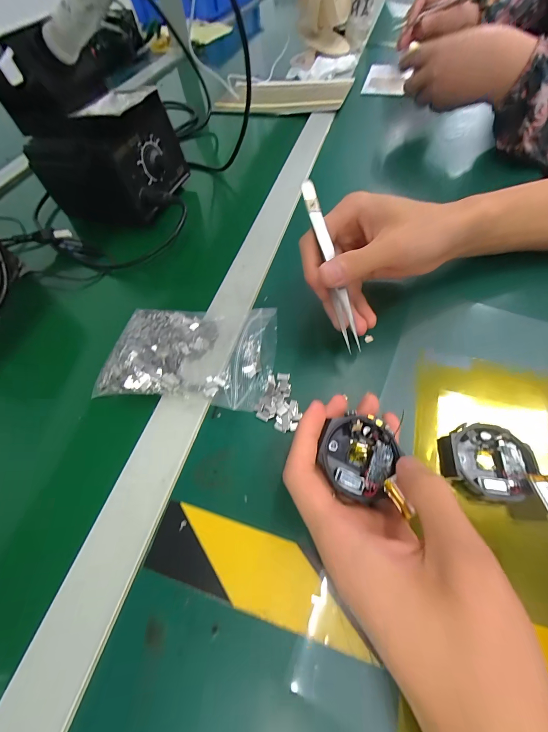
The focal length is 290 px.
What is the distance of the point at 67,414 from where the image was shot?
500 millimetres

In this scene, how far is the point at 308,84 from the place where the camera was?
0.544 m

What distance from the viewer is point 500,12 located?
51.6 centimetres

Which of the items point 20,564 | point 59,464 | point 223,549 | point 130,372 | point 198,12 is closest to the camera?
point 223,549

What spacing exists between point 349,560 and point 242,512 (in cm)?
8.6

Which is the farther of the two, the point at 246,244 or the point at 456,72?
the point at 456,72

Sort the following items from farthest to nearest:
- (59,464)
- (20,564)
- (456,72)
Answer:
(59,464) → (20,564) → (456,72)

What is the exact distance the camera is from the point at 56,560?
0.427 m

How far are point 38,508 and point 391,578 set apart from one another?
21.72 inches

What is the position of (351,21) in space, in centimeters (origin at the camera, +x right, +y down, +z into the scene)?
(15.6, -69.6, 58.4)

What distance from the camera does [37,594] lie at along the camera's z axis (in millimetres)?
393

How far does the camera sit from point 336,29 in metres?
0.576

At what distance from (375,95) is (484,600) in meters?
0.702

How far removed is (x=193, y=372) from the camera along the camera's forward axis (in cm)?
24.0

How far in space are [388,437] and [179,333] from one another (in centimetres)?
18.4

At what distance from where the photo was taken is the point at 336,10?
0.534m

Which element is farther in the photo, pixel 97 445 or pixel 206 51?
pixel 206 51

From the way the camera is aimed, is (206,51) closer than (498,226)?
No

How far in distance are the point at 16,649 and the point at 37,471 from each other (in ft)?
0.717

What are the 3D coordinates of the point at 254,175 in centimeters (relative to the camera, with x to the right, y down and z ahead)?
(-4.1, -39.9, 60.7)

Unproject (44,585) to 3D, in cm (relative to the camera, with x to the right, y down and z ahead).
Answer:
(-32.1, 30.6, 40.3)

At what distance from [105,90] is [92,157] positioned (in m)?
0.080

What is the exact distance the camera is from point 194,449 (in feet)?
0.683
